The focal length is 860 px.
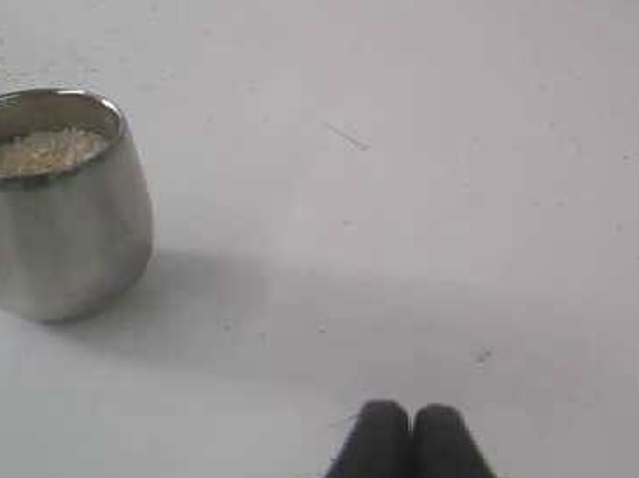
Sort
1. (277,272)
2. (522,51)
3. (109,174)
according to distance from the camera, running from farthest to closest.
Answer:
(522,51) → (277,272) → (109,174)

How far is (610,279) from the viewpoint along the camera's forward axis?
0.39 metres

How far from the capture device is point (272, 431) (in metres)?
0.32

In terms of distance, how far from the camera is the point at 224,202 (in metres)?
0.44

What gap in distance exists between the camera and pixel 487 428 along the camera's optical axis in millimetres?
321

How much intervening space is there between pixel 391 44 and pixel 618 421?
13.59 inches

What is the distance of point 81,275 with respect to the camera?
34.6cm

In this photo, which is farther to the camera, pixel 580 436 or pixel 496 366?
pixel 496 366

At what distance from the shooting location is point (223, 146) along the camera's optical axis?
48.5 cm

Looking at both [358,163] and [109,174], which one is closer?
[109,174]

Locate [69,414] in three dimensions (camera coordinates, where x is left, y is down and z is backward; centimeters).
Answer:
(9.2, 6.5, -33.3)

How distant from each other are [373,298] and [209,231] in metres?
0.09

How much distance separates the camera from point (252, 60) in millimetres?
571

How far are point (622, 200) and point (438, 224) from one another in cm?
10.2

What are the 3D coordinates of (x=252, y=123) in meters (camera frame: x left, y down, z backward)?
(0.038, -0.067, -0.506)

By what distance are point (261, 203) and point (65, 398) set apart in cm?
14.3

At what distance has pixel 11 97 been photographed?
1.196ft

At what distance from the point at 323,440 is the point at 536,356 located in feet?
0.32

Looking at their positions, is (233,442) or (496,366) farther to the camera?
(496,366)

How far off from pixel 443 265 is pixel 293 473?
133 millimetres

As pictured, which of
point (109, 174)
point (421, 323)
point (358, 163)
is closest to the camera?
point (109, 174)

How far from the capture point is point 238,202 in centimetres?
44.2

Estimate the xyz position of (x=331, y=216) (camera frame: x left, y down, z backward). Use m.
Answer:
(-0.006, -0.011, -0.432)
